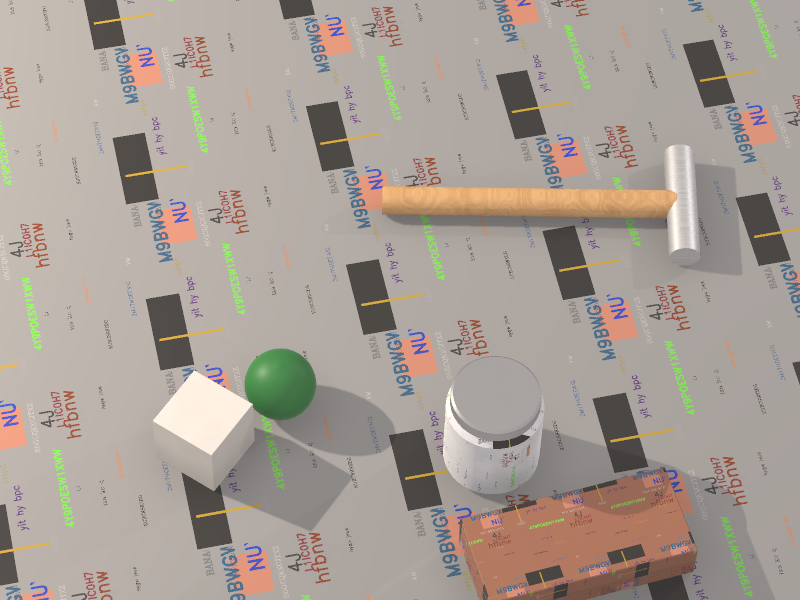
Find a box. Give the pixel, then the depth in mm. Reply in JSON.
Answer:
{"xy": [580, 542], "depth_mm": 2362}

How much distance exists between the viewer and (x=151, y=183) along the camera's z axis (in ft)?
8.510

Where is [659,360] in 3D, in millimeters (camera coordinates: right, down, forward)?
(219, 51, 2502)

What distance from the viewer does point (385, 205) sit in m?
2.561

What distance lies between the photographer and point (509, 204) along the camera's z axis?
2561 mm

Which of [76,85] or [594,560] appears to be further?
[76,85]

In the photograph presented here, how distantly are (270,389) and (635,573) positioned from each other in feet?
1.088

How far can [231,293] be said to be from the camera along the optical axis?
2.532 metres

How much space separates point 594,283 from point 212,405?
0.363m

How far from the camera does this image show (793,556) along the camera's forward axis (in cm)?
240.1

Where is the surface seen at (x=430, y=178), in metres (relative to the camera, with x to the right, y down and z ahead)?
(0.027, -0.107, 2.602)

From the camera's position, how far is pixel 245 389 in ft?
8.003

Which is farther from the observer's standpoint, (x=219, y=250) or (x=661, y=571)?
(x=219, y=250)

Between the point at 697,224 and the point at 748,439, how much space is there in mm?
207

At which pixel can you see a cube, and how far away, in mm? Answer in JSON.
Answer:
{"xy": [204, 430], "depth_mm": 2389}

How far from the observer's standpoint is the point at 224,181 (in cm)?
259.6

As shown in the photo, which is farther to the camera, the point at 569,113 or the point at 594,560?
the point at 569,113

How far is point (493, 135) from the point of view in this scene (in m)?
2.629

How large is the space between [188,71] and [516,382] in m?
0.488
